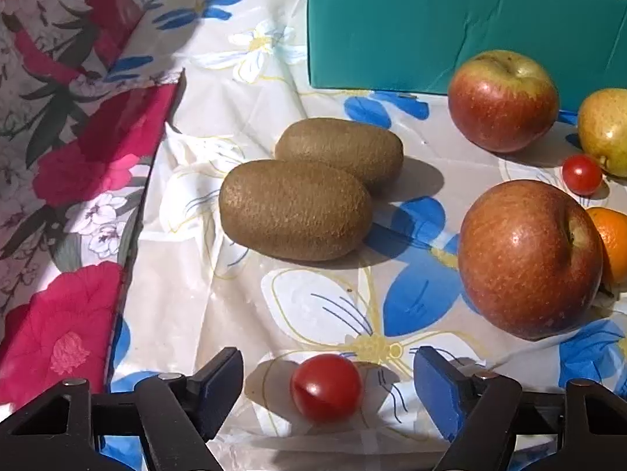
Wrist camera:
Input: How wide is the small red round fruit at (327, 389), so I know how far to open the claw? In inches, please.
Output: 1.0 in wide.
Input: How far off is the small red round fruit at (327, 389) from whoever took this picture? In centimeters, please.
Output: The camera is 15.1 cm from the small red round fruit at (327, 389).
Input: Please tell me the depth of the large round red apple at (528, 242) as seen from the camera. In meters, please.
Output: Depth: 0.153 m.
